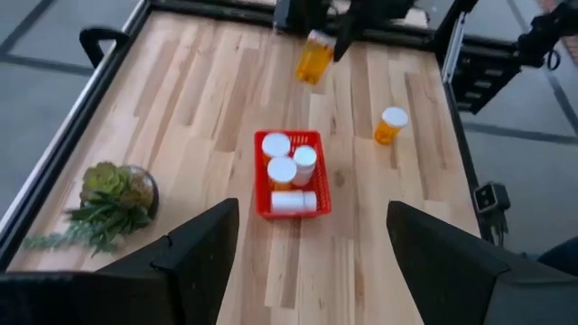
Q1. What's the red basket located at column 302, row 138's width in cm?
A1. 11.4 cm

Q2. The red basket located at column 302, row 138 is how far from the small green potted plant located at column 119, row 194 in cm?
A2. 28.8 cm

Q3. depth from camera for the white cap located at column 394, row 116
[cm]
A3. 54.2 cm

Q4. Work out which of the red basket located at column 302, row 138 and the small green potted plant located at column 119, row 194 is closer to the camera.
A4. The small green potted plant

